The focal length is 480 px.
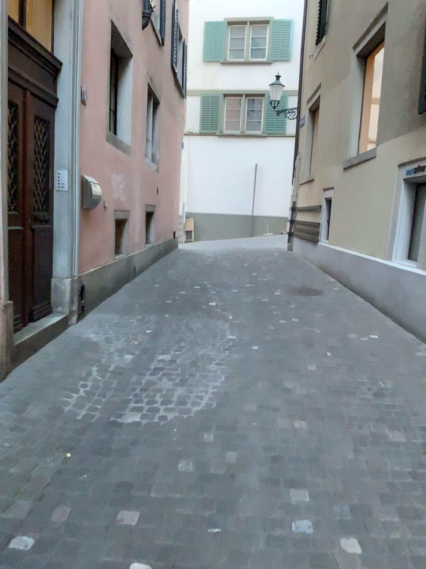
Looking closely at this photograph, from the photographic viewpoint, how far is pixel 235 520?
81.1 inches

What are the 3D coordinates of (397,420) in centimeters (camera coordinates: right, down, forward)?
(118, 90, 302)

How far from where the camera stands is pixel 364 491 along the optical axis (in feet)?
7.47

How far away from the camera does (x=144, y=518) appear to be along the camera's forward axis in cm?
206

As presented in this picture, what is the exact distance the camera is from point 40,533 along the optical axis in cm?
196

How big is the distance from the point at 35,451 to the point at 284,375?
1.91 m

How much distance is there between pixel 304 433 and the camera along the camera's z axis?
2805 millimetres

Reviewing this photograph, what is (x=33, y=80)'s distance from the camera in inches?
149

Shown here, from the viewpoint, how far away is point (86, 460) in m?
2.48

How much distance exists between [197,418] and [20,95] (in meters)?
2.61

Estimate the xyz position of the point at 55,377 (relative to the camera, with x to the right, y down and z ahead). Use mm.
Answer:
(-1121, 711, 3398)

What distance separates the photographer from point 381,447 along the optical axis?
2684mm

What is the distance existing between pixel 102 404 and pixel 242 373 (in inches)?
44.9

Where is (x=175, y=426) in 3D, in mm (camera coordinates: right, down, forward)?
(-222, 892, 2859)

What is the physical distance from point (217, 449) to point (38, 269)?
226cm

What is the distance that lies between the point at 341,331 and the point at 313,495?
9.45 feet

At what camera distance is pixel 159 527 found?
2006mm

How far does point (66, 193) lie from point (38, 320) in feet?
4.41
